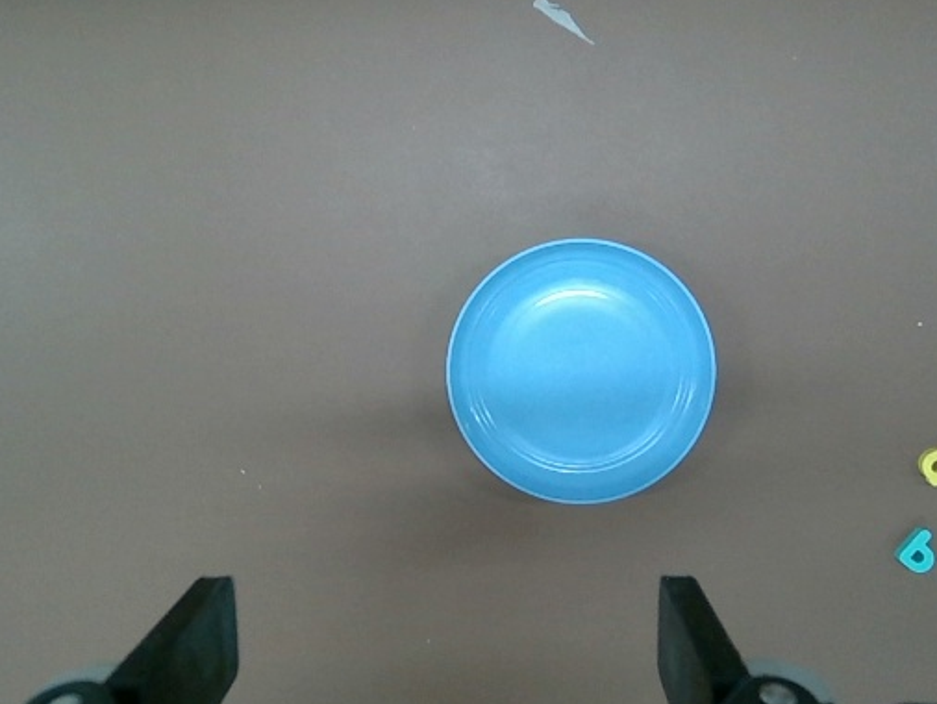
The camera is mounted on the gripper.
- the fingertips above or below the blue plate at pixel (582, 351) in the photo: Below.
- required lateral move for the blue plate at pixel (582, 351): Right.
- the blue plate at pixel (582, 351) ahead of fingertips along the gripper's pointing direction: 38.4 cm.
